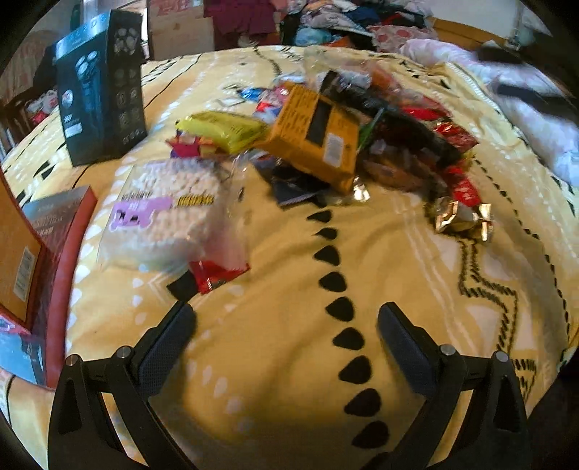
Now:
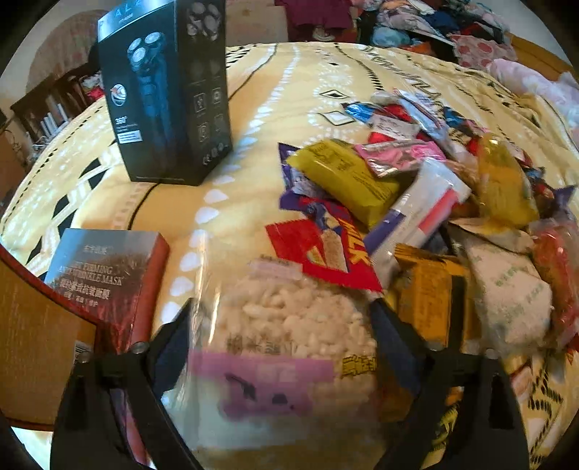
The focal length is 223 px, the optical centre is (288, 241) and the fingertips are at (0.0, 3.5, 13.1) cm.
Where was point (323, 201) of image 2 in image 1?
[198, 143]
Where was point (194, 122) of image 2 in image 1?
[116, 112]
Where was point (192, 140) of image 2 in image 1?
[115, 125]
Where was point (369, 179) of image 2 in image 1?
[232, 124]
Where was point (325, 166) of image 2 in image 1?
[200, 122]
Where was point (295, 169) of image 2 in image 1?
[183, 132]
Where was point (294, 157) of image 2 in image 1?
[181, 122]
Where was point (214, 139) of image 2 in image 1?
[131, 125]
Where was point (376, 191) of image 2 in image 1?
[235, 129]
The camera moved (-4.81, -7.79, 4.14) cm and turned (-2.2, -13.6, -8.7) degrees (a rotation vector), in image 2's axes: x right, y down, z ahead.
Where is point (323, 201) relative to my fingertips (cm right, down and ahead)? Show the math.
In image 1: (198, 143)
Lens distortion: too large to triangulate
Depth ≈ 14.9 cm
Right of the camera = (x - centre x) · depth / focal length = (323 - 288) · 14.9 / 223 = 2.3 cm
Down from the camera = (y - centre y) · depth / focal length = (201 - 241) · 14.9 / 223 = -2.7 cm
From the fingertips = (right, down, depth) - fingertips = (2.3, -2.7, 14.9) - (0.0, 3.5, 13.1) = (2.3, -6.2, 1.8) cm
Between the fingers? no
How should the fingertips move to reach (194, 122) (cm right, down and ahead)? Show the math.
In image 1: (116, 112)
Lens distortion: too large to triangulate
Depth ≈ 14.8 cm
Right of the camera ≈ -7.5 cm
Down from the camera ≈ -9.5 cm
From the fingertips = (right, down, depth) - fingertips = (-7.5, -9.5, 14.8) - (0.0, 3.5, 13.1) = (-7.5, -13.0, 1.7) cm
Between the fingers? no
